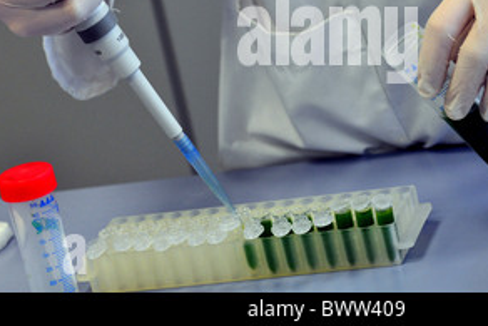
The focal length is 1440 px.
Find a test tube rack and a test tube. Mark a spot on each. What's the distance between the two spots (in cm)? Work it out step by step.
Test tube rack: at (254, 239), depth ≈ 87.4 cm
Test tube: at (470, 126), depth ≈ 90.7 cm
Difference in the image plane ≈ 15.1 cm
Depth difference = 90.7 − 87.4 = 3.3 cm
Total distance = √(difference in the image plane² + depth difference²) = √(15.1² + 3.3²) = 15.5 cm
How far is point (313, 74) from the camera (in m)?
1.04
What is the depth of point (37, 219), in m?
0.86
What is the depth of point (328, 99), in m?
1.04
